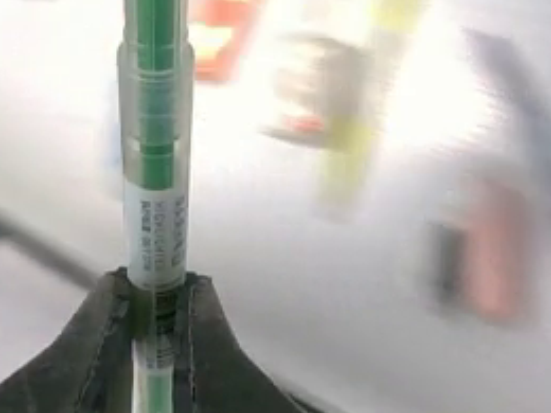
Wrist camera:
The z-distance from the camera to point (43, 113) is 57.9cm.
Point (465, 170) lies at roughly 40.0cm from the camera.
Of point (410, 142) and point (193, 206), the one nearer the lens is point (410, 142).
The range from the camera to point (221, 397) is 8.8cm.
